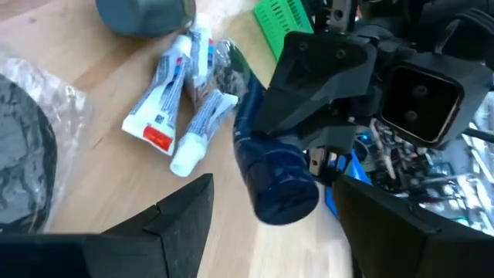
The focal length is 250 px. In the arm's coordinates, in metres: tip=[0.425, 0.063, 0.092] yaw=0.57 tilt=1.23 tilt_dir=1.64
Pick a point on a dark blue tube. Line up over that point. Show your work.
Dark blue tube: pixel (283, 191)
Going straight down, the gripper lands at: (272, 183)
Error right in the picture ~ -0.005 m (measured in the arm's xy plane; from this camera angle, the point appears right of the landing spot)
Error up in the picture ~ -0.008 m
Picture right, in the arm's axes = (cos(yaw), sin(yaw)) = (cos(0.57), sin(0.57)) = (0.842, 0.540)
Picture up, in the arm's axes = (-sin(yaw), cos(yaw)) = (-0.540, 0.842)
Move = error right * picture right + error up * picture up = -0.005 * (0.842, 0.540) + (-0.008) * (-0.540, 0.842) = (0.000, -0.009) m
Goal = tip + move = (0.425, 0.063) + (0.000, -0.009) = (0.425, 0.054) m
Distance to move = sqrt(0.000**2 + (-0.009)**2) = 0.009 m
Already lined up (within 0.02 m)? 0.009 < 0.02, so yes
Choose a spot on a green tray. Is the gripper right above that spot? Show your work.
Green tray: pixel (280, 14)
Going straight down, the gripper lands at: (272, 183)
Error right in the picture ~ 0.103 m
Error up in the picture ~ 0.328 m
Picture right, in the arm's axes = (cos(yaw), sin(yaw)) = (cos(0.57), sin(0.57)) = (0.842, 0.540)
Picture up, in the arm's axes = (-sin(yaw), cos(yaw)) = (-0.540, 0.842)
Move = error right * picture right + error up * picture up = 0.103 * (0.842, 0.540) + 0.328 * (-0.540, 0.842) = (-0.090, 0.332) m
Goal = tip + move = (0.425, 0.063) + (-0.090, 0.332) = (0.335, 0.395) m
Distance to move = sqrt((-0.090)**2 + 0.332**2) = 0.344 m
Lined up (within 0.02 m)? 0.344 >= 0.02, so no
